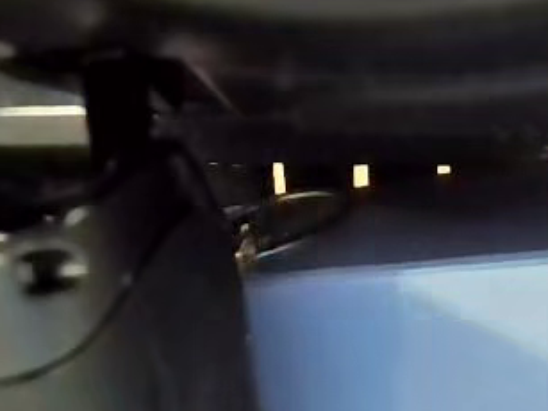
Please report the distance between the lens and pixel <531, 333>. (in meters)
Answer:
Pixel <531, 333> sits about 0.067 meters away.
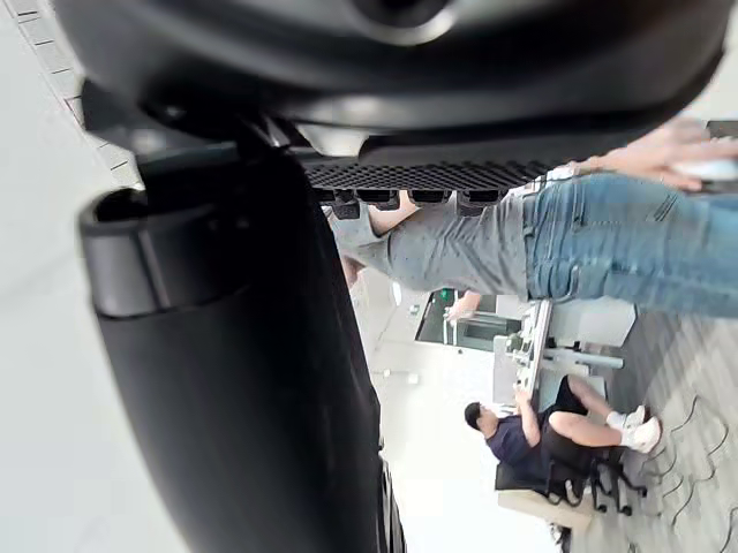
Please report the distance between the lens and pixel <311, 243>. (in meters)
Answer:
Pixel <311, 243> sits about 0.064 meters away.
